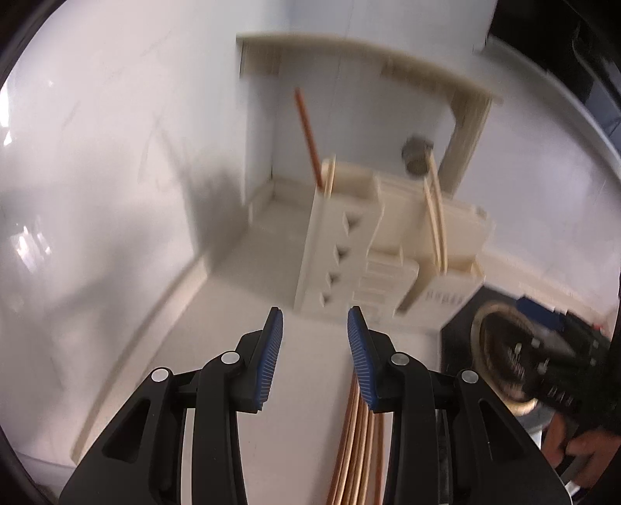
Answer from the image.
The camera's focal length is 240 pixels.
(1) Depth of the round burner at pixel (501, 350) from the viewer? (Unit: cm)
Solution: Along the camera's viewing axis, the round burner at pixel (501, 350) is 25.6 centimetres out.
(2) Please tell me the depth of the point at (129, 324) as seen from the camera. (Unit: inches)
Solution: The range from the camera to the point at (129, 324) is 7.3 inches.
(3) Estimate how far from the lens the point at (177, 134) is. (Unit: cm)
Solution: The point at (177, 134) has a depth from the camera of 17.8 centimetres.
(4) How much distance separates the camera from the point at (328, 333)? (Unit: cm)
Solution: The distance between the lens and the point at (328, 333) is 28.0 centimetres.
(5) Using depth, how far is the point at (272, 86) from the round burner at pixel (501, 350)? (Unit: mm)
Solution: A string stretched from the point at (272, 86) to the round burner at pixel (501, 350) would measure 535 millimetres.
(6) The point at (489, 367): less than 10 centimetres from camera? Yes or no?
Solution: no
